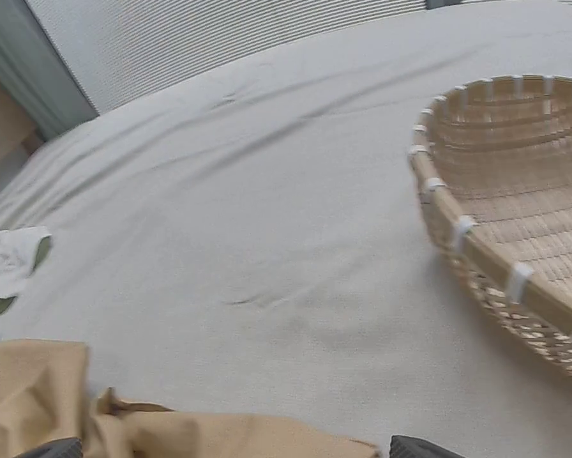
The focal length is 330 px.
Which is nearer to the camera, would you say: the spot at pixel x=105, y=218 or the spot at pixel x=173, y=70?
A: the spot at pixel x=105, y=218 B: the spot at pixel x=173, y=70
A
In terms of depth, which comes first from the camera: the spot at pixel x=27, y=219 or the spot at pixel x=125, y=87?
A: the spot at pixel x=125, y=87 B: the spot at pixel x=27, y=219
B
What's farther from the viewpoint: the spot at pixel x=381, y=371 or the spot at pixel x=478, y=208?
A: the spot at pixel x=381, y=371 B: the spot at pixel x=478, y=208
B
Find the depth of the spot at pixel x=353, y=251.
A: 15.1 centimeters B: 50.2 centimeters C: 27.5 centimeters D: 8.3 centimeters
C
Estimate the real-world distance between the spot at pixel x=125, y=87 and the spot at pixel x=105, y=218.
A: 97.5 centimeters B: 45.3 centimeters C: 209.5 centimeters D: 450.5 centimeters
A
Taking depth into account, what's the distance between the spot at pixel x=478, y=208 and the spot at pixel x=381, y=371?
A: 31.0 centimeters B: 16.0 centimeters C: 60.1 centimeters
B
